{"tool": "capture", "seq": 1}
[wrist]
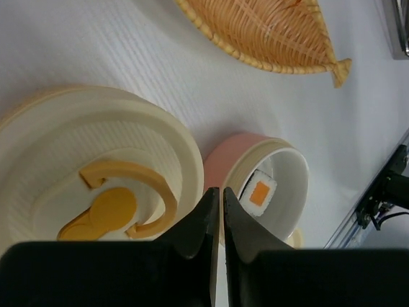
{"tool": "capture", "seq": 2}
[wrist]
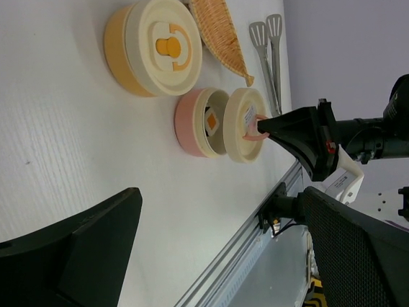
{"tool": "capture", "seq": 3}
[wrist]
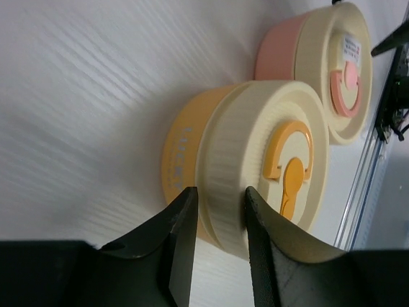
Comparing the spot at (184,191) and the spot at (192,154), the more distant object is the spot at (192,154).
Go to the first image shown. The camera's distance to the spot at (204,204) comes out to 11.5 cm.
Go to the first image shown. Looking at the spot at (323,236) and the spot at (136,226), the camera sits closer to the spot at (136,226).
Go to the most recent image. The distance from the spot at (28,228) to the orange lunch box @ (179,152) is 8.4 cm.
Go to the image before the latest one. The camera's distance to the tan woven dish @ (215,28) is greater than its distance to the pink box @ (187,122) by 9.3 cm.
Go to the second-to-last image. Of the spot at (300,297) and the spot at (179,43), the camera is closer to the spot at (179,43).
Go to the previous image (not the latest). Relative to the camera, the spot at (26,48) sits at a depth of 27.3 cm.
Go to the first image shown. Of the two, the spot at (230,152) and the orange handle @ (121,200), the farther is the spot at (230,152).
